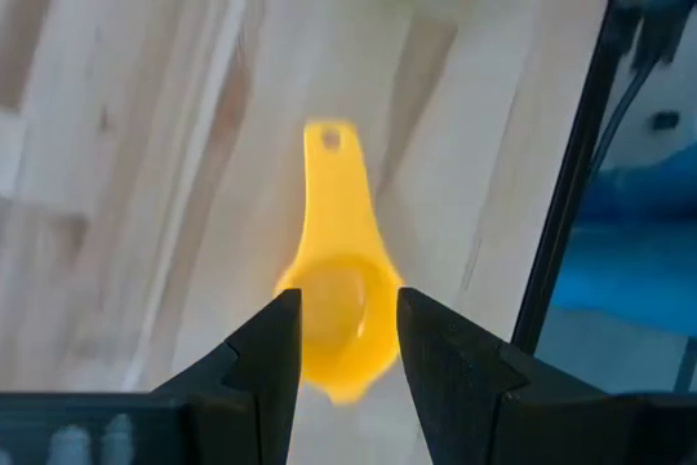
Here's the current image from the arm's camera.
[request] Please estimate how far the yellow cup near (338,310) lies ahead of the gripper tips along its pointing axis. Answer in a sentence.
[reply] The yellow cup near (338,310) lies ahead of the gripper tips, along the gripper axis, by 10.8cm.
